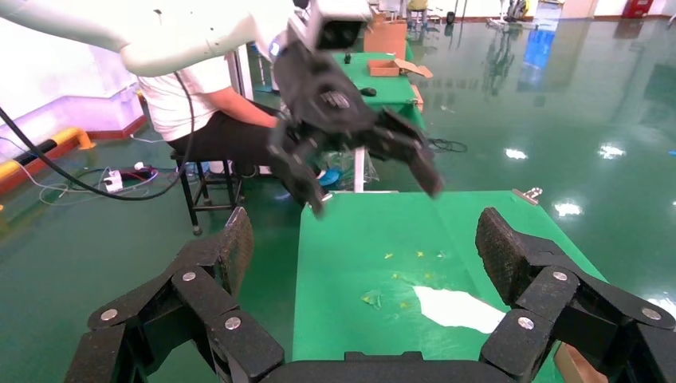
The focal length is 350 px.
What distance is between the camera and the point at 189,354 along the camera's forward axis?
1310 mm

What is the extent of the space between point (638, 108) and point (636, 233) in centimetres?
202.3

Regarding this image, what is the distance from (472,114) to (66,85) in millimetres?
3285

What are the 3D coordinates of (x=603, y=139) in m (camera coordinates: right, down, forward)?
(2.012, -0.430, 2.636)

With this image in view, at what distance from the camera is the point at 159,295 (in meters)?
0.10

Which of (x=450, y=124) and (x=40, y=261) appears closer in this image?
(x=40, y=261)

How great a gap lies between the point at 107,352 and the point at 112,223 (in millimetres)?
2284

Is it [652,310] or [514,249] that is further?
[514,249]

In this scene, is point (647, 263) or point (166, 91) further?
point (647, 263)

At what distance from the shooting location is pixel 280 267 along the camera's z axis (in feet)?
5.52

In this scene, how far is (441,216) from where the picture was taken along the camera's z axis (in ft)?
2.68

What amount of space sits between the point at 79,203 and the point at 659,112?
179.25 inches

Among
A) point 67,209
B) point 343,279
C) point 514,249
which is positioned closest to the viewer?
point 514,249

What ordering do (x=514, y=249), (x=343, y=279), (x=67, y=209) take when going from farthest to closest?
(x=67, y=209) > (x=343, y=279) > (x=514, y=249)

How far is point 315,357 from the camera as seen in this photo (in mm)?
534

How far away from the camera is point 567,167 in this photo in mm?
2305

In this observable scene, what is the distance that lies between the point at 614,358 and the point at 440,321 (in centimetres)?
53.0

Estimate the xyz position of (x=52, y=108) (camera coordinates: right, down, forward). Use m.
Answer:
(-2.127, -0.638, 2.541)

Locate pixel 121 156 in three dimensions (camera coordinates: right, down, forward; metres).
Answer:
(-1.623, -0.287, 2.562)

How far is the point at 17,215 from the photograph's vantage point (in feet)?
6.75

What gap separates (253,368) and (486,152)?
2.68 m

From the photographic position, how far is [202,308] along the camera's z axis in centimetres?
8.5

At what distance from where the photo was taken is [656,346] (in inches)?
3.02
